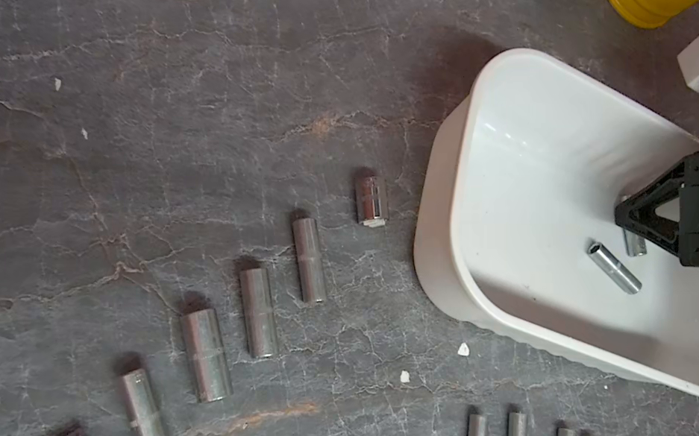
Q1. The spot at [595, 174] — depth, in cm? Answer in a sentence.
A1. From the viewpoint of this photo, the spot at [595, 174] is 41.0 centimetres away.

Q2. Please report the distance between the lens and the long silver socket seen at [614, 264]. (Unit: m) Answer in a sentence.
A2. The long silver socket seen at [614, 264] lies at roughly 0.399 metres from the camera.

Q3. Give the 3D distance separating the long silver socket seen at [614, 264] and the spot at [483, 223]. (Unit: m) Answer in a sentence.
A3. A string stretched from the long silver socket seen at [614, 264] to the spot at [483, 223] would measure 0.116 metres.

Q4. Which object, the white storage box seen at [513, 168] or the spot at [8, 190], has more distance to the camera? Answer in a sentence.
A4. Between the white storage box seen at [513, 168] and the spot at [8, 190], the one lying at greater depth is the white storage box seen at [513, 168].

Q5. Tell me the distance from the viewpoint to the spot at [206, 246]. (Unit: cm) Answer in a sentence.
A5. Relative to the camera, the spot at [206, 246] sits at a depth of 28.8 centimetres.

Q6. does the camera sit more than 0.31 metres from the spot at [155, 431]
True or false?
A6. false

